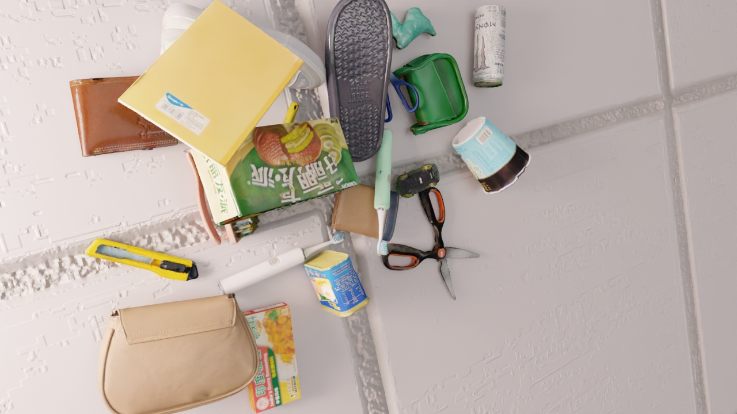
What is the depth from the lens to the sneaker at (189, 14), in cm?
75.8
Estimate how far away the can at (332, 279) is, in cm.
84.0
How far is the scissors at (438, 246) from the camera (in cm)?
98.5
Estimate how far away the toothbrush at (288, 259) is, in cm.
83.5
